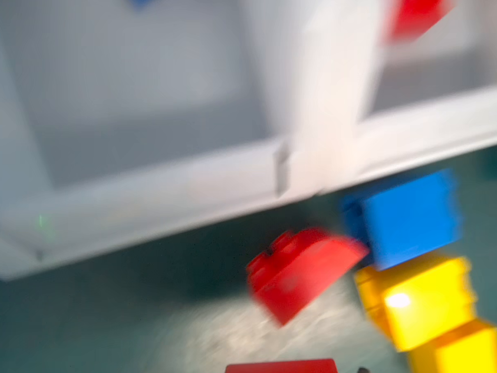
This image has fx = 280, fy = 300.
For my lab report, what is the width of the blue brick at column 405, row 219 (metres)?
0.034 metres
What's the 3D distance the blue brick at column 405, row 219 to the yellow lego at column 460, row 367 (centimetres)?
8.2 centimetres
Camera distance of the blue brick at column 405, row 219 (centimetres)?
12.7 centimetres
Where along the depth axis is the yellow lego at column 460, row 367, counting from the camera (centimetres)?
14.3 centimetres
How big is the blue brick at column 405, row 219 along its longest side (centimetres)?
5.0 centimetres
